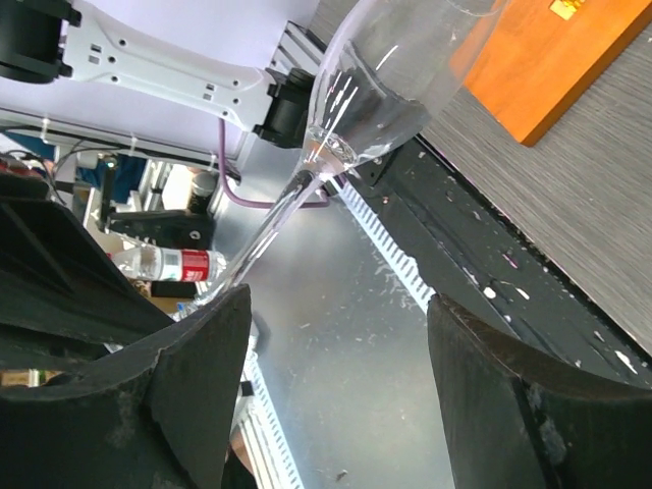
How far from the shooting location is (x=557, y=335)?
0.357m

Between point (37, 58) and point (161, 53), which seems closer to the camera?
point (37, 58)

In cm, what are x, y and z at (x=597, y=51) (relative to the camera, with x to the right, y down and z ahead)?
(21.2, -15.0, 33.2)

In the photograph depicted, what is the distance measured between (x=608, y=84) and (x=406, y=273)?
26.3 cm

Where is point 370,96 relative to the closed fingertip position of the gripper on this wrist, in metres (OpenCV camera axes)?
(0.015, -0.077, 0.028)

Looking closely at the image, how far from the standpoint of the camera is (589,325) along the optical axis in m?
0.337

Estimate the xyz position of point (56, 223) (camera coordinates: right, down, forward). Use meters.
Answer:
(-0.103, -0.008, 0.172)

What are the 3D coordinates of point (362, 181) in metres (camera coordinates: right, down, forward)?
(0.048, -0.082, 0.575)

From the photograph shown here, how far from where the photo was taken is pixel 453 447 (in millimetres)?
111

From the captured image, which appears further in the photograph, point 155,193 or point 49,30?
point 155,193

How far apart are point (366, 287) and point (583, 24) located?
349 mm

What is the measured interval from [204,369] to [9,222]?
0.335 feet

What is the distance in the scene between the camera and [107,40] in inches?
15.76

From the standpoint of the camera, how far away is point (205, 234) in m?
0.956

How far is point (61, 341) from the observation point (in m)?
0.151

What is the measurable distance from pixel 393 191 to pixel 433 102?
34.7 cm

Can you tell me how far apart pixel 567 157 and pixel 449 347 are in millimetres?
319

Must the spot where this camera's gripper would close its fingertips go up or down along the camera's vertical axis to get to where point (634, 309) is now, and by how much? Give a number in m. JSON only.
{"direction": "down", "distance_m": 0.030}

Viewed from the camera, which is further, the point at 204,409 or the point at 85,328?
the point at 85,328

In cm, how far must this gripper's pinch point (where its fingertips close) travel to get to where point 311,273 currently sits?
50.7

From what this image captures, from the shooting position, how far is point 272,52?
2.668 feet

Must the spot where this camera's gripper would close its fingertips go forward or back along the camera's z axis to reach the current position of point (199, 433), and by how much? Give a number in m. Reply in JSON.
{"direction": "back", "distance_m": 0.050}

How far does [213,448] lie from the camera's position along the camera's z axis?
0.110 meters

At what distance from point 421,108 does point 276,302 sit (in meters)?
0.579

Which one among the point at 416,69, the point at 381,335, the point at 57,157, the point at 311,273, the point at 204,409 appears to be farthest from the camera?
the point at 57,157

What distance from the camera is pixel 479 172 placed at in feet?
1.421

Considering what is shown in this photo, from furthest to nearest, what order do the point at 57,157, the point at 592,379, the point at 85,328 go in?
1. the point at 57,157
2. the point at 85,328
3. the point at 592,379
